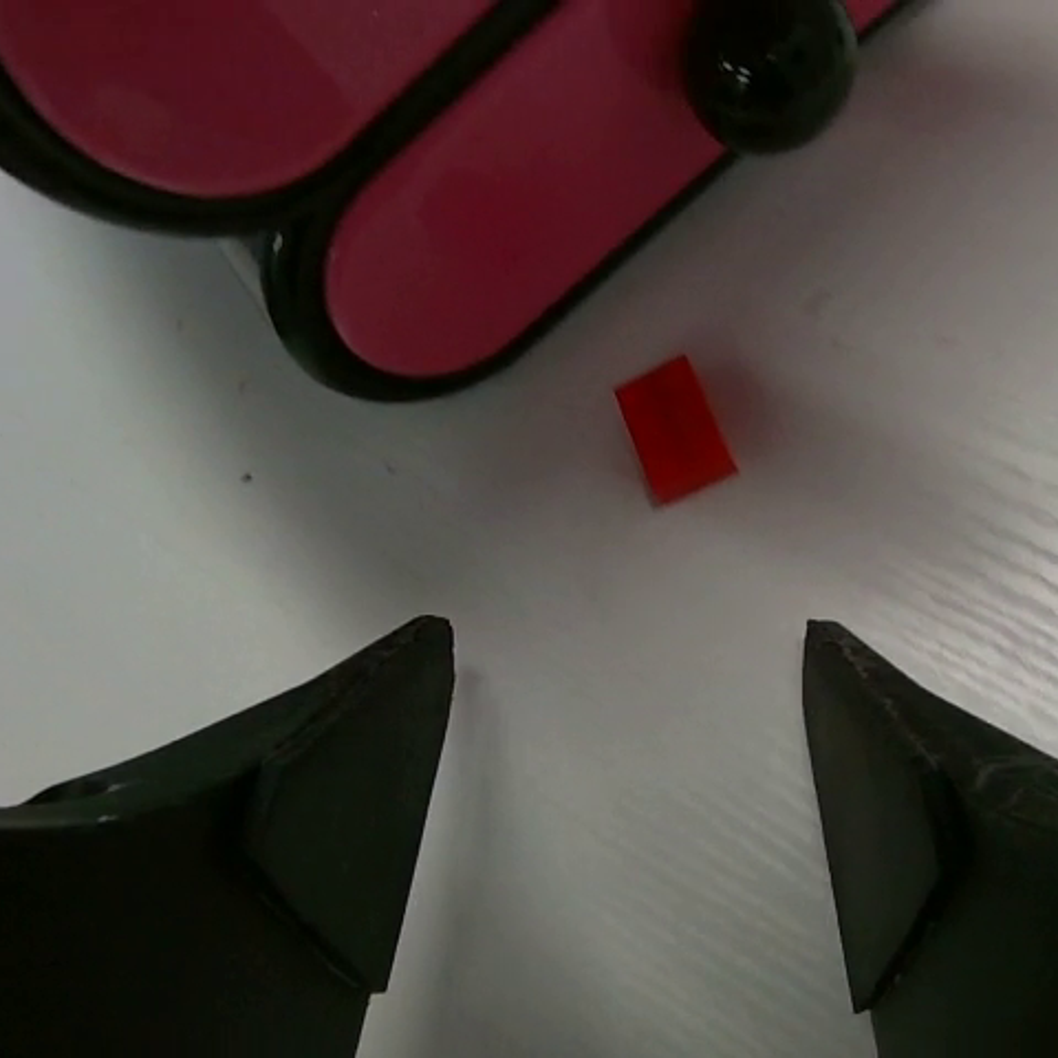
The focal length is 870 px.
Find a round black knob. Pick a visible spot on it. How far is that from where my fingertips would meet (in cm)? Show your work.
Where the fingertips would meet: at (622, 635), depth ≈ 14.9 cm
Round black knob: at (770, 65), depth ≈ 14.3 cm
Forward = object depth - fingertip depth = 14.3 - 14.9 = -0.6 cm
Right of the fingertips ≈ 2.5 cm
Down from the fingertips ≈ -9.5 cm
Straight-line distance = sqrt(forward^2 + right^2 + down^2) = sqrt((-0.6)^2 + 2.5^2 + (-9.5)^2) = 9.8 cm
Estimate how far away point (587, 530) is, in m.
0.172
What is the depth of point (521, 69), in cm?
13.7
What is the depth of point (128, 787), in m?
0.074
